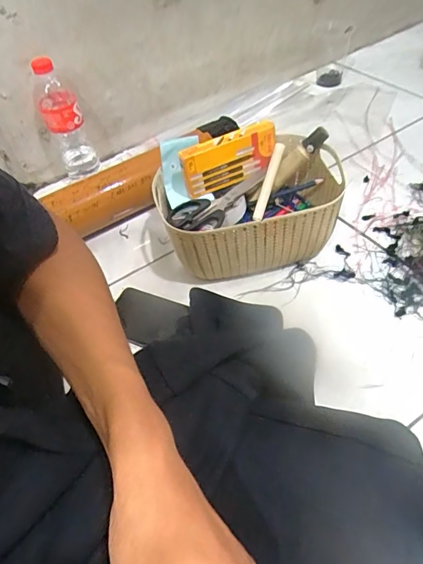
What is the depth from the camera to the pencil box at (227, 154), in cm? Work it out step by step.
Opposite edges: (183, 177), (275, 142)
Actual span across the line of sight ≈ 14.5 cm
Span in pixels = sqrt((275 - 183)^2 + (177 - 142)^2) = 98 px
Focal length ≈ 420 px
Distance = focal length * actual span / span in pixels = 420 * 14.5 / 98 = 62.1 cm
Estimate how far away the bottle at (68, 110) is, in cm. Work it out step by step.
Opposite edges: (35, 57), (88, 174)
Actual span across the line of sight ≈ 22.4 cm
Span in pixels = sqrt((88 - 35)^2 + (174 - 57)^2) = 128 px
Distance = focal length * actual span / span in pixels = 420 * 22.4 / 128 = 73.5 cm
